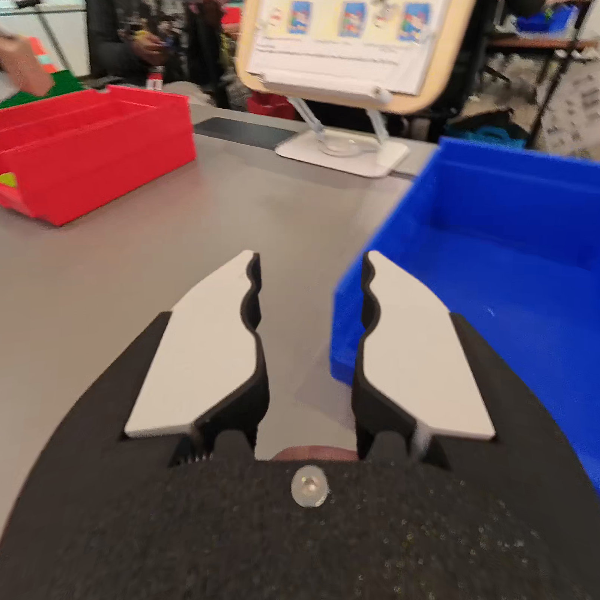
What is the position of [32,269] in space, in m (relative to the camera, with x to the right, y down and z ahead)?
(-0.309, -0.040, 0.364)

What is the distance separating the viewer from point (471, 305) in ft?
0.964

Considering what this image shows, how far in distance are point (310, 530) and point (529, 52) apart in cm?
255.2

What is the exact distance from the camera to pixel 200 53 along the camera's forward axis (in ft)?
4.190

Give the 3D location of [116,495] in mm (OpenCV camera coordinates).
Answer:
(-31, 32, 56)

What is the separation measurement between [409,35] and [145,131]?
0.398 meters

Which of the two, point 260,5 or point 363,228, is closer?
point 363,228

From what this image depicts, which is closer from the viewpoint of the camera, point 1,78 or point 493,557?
point 493,557

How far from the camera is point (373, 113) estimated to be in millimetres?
437

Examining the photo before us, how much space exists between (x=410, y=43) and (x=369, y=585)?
1.659ft

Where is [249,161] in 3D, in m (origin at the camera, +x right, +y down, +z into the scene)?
(-0.093, -0.266, 0.551)

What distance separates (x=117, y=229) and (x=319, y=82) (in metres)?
0.348

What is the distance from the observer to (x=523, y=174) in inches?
12.24

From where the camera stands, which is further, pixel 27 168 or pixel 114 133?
pixel 114 133

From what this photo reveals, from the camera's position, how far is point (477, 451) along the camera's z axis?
0.195 ft

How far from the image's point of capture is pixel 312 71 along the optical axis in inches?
16.58

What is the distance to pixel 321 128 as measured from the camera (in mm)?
590

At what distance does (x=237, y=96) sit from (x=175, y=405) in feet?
12.380

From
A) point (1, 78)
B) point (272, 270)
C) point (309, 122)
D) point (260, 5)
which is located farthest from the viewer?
point (309, 122)

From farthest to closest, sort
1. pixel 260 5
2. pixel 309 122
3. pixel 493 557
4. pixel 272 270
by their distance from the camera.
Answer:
1. pixel 309 122
2. pixel 260 5
3. pixel 272 270
4. pixel 493 557

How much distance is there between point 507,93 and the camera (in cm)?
317.3

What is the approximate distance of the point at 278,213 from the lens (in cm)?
42.7

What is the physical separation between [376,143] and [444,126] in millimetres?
1647
